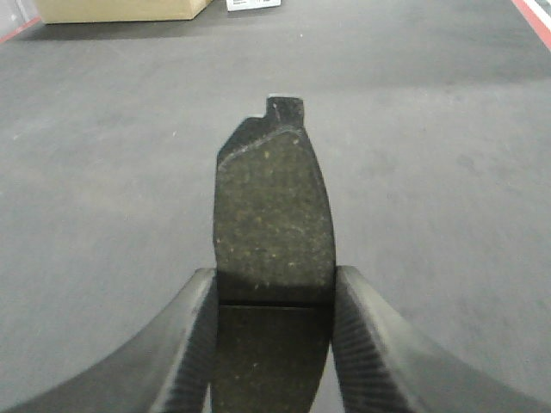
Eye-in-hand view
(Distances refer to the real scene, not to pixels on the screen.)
From pixel [284, 211], how far is pixel [534, 104]? Tell me briefly.
The Euclidean distance from pixel [284, 211] to pixel [534, 104] measures 61.8 cm.
Find the real distance, not the image one, between pixel [531, 13] and pixel [114, 163]. Tell me briefly.
The 3D distance between pixel [531, 13] and pixel [114, 163] comes to 85.2 cm.
Please report the distance between the lens and pixel [531, 13]. Tell me briefly.
The distance between the lens and pixel [531, 13] is 86.1 cm.
Could you estimate how far pixel [326, 20] is from the camera? Tell me briefly.
From the lens, pixel [326, 20] is about 96.2 cm away.
the depth at pixel [284, 211]? Tell me briefly.
The range from the camera to pixel [284, 211] is 12.2 cm.
